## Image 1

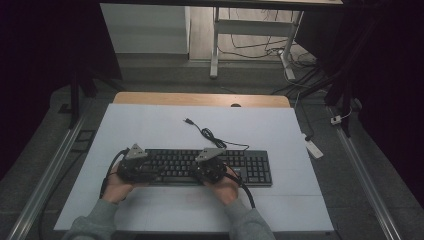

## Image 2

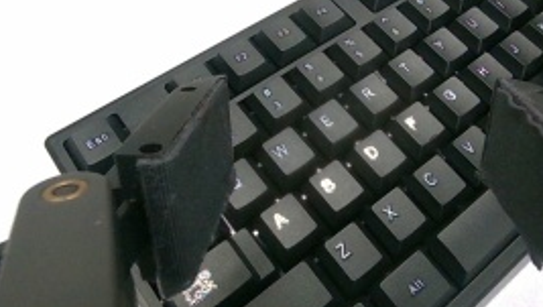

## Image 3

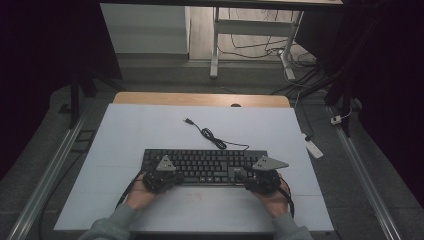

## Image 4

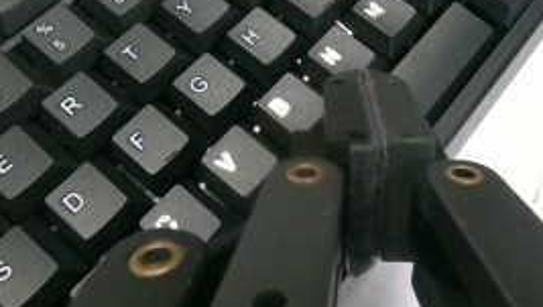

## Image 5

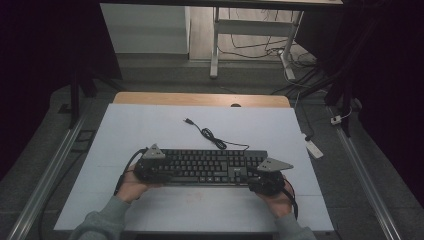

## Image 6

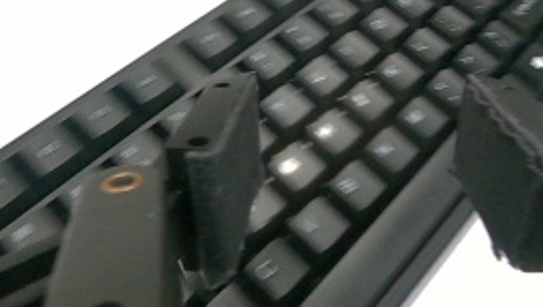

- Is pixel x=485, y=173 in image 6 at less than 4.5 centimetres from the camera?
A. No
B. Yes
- A
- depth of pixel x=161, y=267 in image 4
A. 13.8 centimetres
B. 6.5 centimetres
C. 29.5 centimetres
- B
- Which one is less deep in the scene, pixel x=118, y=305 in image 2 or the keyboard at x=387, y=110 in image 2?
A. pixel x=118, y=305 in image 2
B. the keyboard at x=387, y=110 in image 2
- A
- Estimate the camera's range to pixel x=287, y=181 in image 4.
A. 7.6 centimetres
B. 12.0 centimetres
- A
